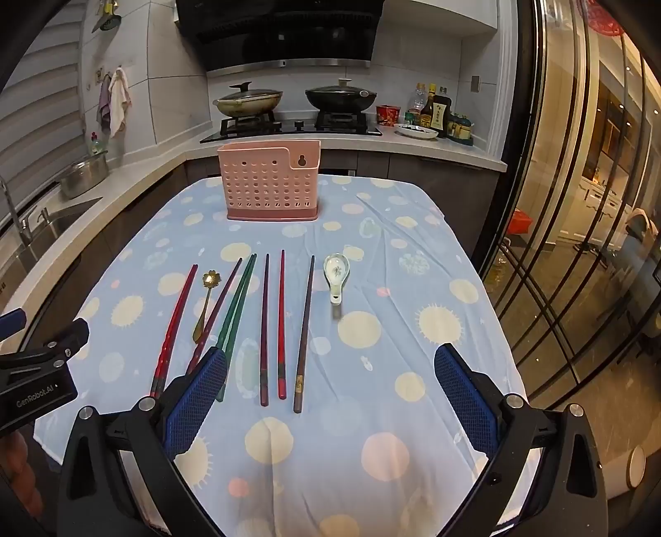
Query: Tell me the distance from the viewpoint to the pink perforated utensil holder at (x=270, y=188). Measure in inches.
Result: It's roughly 17.0 in from the lens.
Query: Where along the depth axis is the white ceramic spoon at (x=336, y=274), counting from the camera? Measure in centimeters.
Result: About 36.4 cm from the camera.
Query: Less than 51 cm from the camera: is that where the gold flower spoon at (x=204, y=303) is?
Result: yes
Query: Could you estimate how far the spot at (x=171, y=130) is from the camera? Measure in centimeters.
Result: Approximately 83.6 cm.
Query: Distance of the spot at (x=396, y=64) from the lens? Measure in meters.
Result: Close to 0.999 m.
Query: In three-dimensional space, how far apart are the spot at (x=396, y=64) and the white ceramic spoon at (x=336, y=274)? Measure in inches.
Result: My estimate is 53.6 in.
